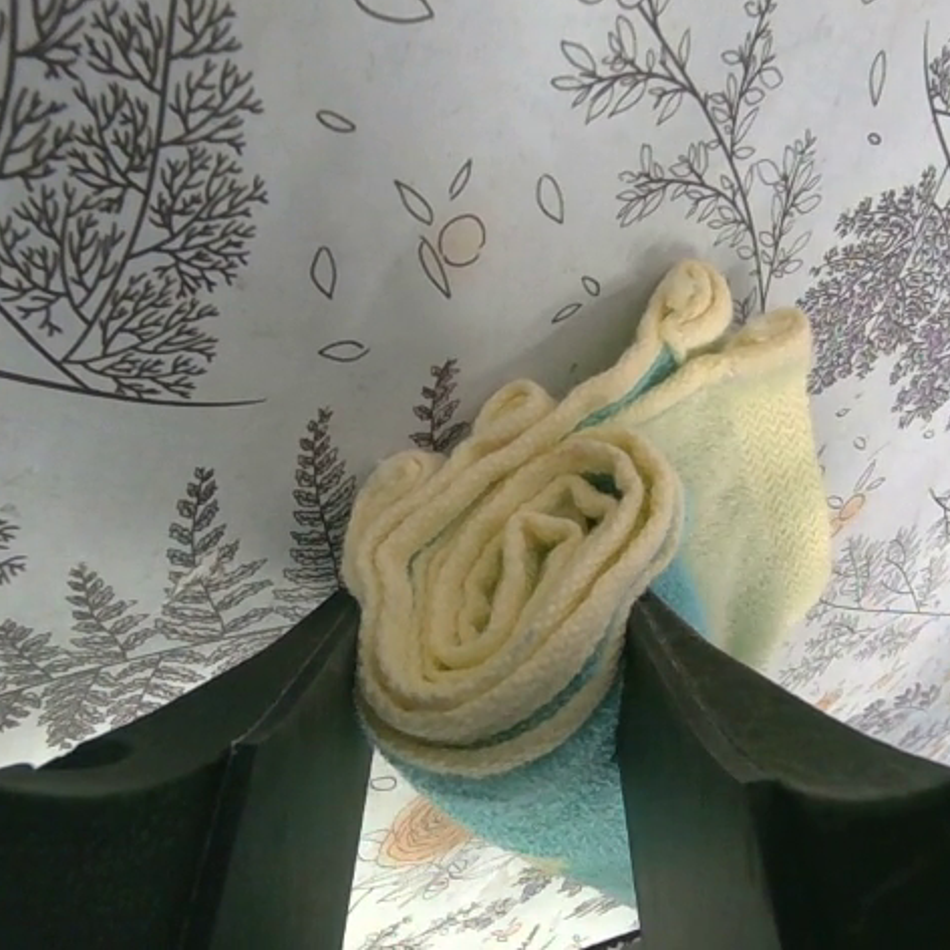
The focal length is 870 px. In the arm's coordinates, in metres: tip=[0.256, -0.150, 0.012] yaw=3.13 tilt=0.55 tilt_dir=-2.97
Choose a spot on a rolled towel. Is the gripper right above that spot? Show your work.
Rolled towel: pixel (518, 568)
Going straight down, the gripper lands at: (462, 546)
Error right in the image ≈ -0.003 m
Error up in the image ≈ 0.020 m, after correcting for the viewing angle (in raw pixels, the point is below the landing spot)
Image right, in the arm's axes = (cos(yaw), sin(yaw)) = (cos(3.13), sin(3.13)) = (-1.000, 0.012)
Image up, in the arm's axes = (-sin(yaw), cos(yaw)) = (-0.012, -1.000)
Move = error right × image right + error up × image up = -0.003 × (-1.000, 0.012) + 0.020 × (-0.012, -1.000) = (0.003, -0.020) m
Target = tip + move = (0.256, -0.150) + (0.003, -0.020) = (0.259, -0.170) m
Length of the move = √(0.003² + (-0.020)²) = 0.02022 m
Lined up (within 0.02 m)? 0.02022 ≥ 0.02, so no
